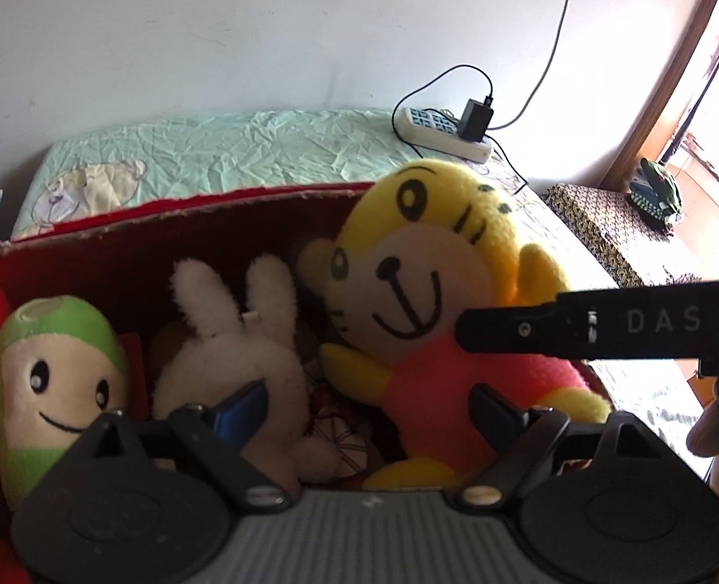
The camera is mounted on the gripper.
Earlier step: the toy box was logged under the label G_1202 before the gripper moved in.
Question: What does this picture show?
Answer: A black gripper is held in front of a red box of soft toys, including a yellow tiger, a white rabbit and a green and cream smiling toy, with a power strip on the covered surface behind.

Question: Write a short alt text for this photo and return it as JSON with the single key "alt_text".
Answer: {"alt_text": "A gripper in front of an open box of plush toys, with a power strip on the surface behind it"}

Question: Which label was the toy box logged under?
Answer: The toy box was logged under the label G_1202.

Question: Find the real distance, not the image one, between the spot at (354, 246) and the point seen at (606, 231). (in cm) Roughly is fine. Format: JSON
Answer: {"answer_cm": 100}

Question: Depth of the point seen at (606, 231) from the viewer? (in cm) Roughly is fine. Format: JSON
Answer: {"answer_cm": 87}

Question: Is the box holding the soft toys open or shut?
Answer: The box is open at the top.

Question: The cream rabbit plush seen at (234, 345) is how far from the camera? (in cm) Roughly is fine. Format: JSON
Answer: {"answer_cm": 15}

